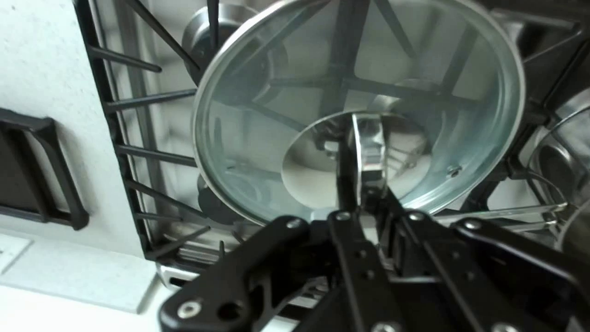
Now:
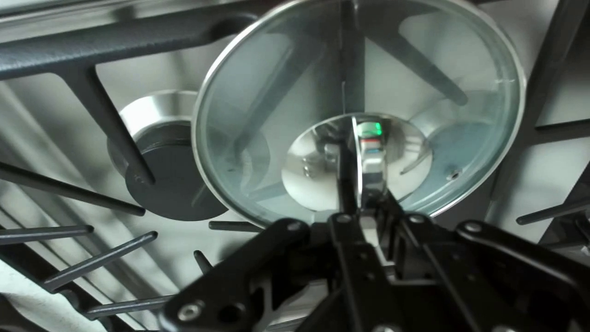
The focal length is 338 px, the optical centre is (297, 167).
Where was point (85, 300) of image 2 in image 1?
[119, 138]
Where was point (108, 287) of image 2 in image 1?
[134, 141]
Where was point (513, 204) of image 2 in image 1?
hidden
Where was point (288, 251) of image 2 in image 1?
on the gripper
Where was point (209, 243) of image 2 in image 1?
hidden
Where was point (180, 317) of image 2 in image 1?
on the gripper
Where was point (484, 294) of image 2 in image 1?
on the gripper
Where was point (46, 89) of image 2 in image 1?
out of view
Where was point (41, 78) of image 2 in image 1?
out of view
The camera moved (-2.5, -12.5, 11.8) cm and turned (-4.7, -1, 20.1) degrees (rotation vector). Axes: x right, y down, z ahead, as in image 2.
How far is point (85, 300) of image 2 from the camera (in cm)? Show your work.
Same point in image 1: (119, 138)
Lens distortion: small
Corrected for the turn = (119, 138) rotated by (4.7, 1, -20.1) degrees = (122, 173)
Parallax in y = 173 - 300 = -127 px
Pixels from centre = 173 - 167 = 6 px
Depth = (focal length * move down - pixels from centre * move ahead) / parallax = (338 * (-12.5) - 6 * 11.8) / (-127) = (-4225 - 70.8) / (-127) = -4295.8 / (-127) = 33.8 cm
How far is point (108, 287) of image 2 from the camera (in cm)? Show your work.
Same point in image 1: (134, 141)
Lens distortion: small
Corrected for the turn = (134, 141) rotated by (4.7, 1, -20.1) degrees = (137, 170)
Parallax in y = 170 - 287 = -117 px
Pixels from centre = 170 - 167 = 3 px
Depth = (focal length * move down - pixels from centre * move ahead) / parallax = (338 * (-12.5) - 3 * 11.8) / (-117) = (-4225 - 35.4) / (-117) = -4260.4 / (-117) = 36.4 cm
